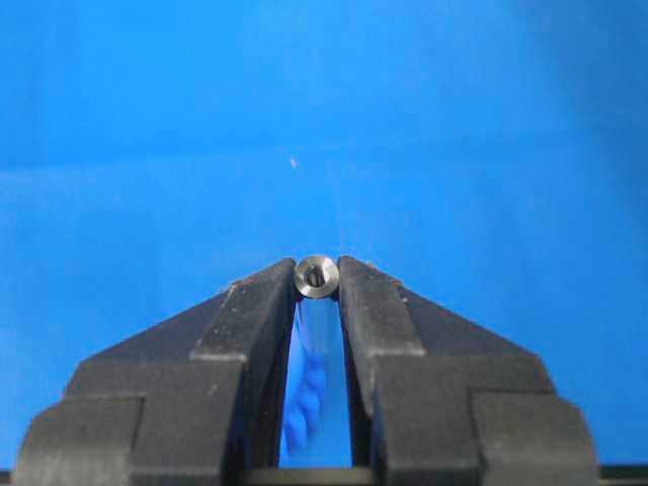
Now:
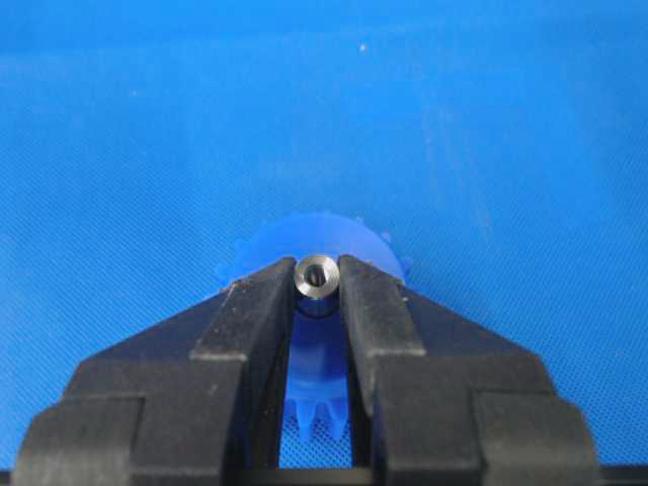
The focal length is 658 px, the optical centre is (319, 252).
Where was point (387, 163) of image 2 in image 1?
[306, 253]
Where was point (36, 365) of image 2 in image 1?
[28, 412]
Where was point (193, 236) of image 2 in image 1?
[154, 311]
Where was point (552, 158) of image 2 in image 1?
[434, 248]
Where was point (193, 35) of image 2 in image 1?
[159, 152]
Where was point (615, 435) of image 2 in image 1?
hidden
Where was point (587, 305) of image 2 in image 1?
hidden
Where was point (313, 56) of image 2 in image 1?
[252, 168]
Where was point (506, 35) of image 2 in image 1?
[403, 152]
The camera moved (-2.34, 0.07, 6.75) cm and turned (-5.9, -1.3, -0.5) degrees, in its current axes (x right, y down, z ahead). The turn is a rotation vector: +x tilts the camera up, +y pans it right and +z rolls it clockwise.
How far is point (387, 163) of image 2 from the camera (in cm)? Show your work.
Match in image 1: (306, 253)
Lens distortion: small
Corrected for the turn = (306, 253) rotated by (5.9, 1.3, 0.5) degrees = (321, 185)
Parallax in x = 321 - 387 = -66 px
Pixels from centre = 321 - 319 = 2 px
Depth = (focal length × move right - pixels from centre × move ahead) / parallax = (658 × (-2.34) - 2 × 6.75) / (-66) = (-1539.72 - 13.5) / (-66) = -1553.22 / (-66) = 23.5 cm
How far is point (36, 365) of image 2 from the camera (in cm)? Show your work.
Match in image 1: (28, 412)
Lens distortion: small
Corrected for the turn = (28, 412) rotated by (5.9, 1.3, 0.5) degrees = (50, 338)
Parallax in y = 338 - 365 = -27 px
Pixels from centre = 338 - 252 = 86 px
Depth = (focal length × move down - pixels from centre × move ahead) / parallax = (658 × 0.07 - 86 × 6.75) / (-27) = (46.06 - 580.5) / (-27) = -534.44 / (-27) = 19.8 cm
